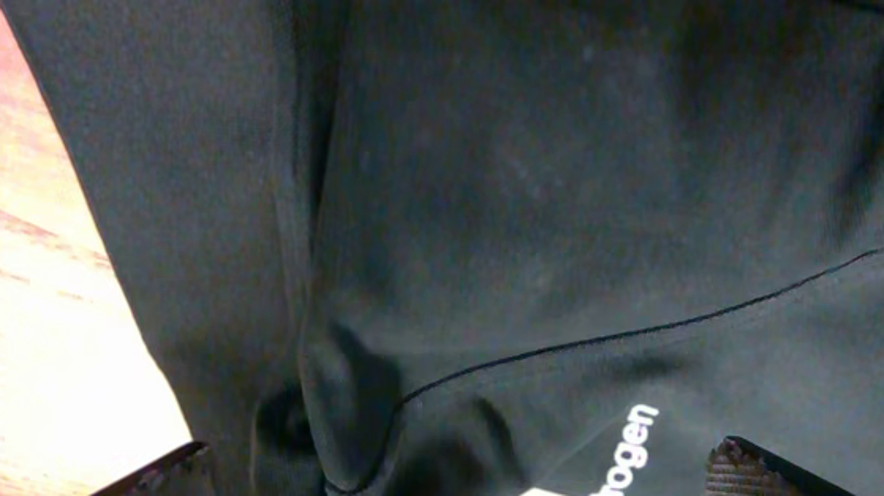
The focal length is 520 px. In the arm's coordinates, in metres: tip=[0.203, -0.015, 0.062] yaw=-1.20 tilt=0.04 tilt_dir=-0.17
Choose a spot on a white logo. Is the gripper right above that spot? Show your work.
White logo: pixel (630, 452)
Where the gripper would land: (457, 311)
Gap right in the image ≈ 0.060 m
Gap up in the image ≈ -0.053 m
Image right, in the arm's axes = (cos(yaw), sin(yaw)) = (cos(-1.20), sin(-1.20)) = (0.362, -0.932)
Image up, in the arm's axes = (-sin(yaw), cos(yaw)) = (0.932, 0.362)
Move = gap right * image right + gap up * image up = 0.060 * (0.362, -0.932) + (-0.053) * (0.932, 0.362) = (-0.028, -0.075) m
Goal = tip + move = (0.203, -0.015) + (-0.028, -0.075) = (0.175, -0.090) m
Distance to move = sqrt((-0.028)^2 + (-0.075)^2) = 0.080 m
Lined up (within 0.02 m)? 0.080 >= 0.02, so no
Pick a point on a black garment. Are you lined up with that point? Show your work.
Black garment: pixel (489, 221)
Where the gripper would land: (457, 311)
Gap right in the image ≈ 0.009 m
Gap up in the image ≈ 0.026 m
Image right, in the arm's axes = (cos(yaw), sin(yaw)) = (cos(-1.20), sin(-1.20)) = (0.362, -0.932)
Image up, in the arm's axes = (-sin(yaw), cos(yaw)) = (0.932, 0.362)
Move = gap right * image right + gap up * image up = 0.009 * (0.362, -0.932) + 0.026 * (0.932, 0.362) = (0.027, 0.001) m
Goal = tip + move = (0.203, -0.015) + (0.027, 0.001) = (0.230, -0.014) m
Distance to move = sqrt(0.027^2 + 0.001^2) = 0.027 m
Lined up (within 0.02 m)? 0.027 >= 0.02, so no
